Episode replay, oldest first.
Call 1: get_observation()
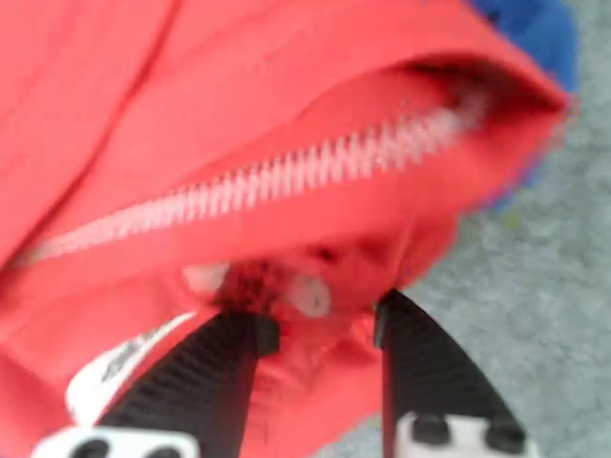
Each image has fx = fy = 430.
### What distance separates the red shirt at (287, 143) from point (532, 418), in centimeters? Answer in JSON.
{"estimate_cm": 15.8}

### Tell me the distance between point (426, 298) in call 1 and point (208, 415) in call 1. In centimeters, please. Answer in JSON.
{"estimate_cm": 9.3}

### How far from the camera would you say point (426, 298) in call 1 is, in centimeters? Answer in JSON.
{"estimate_cm": 15.1}

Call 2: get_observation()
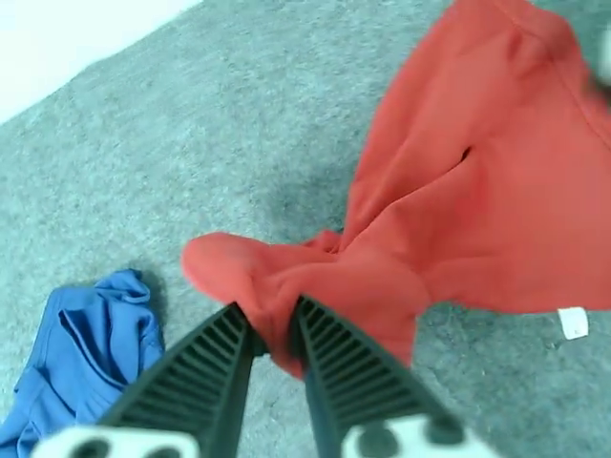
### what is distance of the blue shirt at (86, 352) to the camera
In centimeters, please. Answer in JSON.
{"estimate_cm": 32.0}

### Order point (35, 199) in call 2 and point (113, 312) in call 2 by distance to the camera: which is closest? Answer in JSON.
{"estimate": "point (113, 312) in call 2"}

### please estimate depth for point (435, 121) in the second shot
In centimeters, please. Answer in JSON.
{"estimate_cm": 26.2}

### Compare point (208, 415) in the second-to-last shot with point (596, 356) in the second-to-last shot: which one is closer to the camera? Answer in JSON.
{"estimate": "point (208, 415) in the second-to-last shot"}

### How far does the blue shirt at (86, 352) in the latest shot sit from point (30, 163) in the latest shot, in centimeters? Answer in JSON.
{"estimate_cm": 19.7}

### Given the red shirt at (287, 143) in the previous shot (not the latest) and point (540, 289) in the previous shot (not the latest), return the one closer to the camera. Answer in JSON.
{"estimate": "red shirt at (287, 143) in the previous shot (not the latest)"}

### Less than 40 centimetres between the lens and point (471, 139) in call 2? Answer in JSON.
{"estimate": true}

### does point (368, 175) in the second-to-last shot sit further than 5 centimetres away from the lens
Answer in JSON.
{"estimate": true}

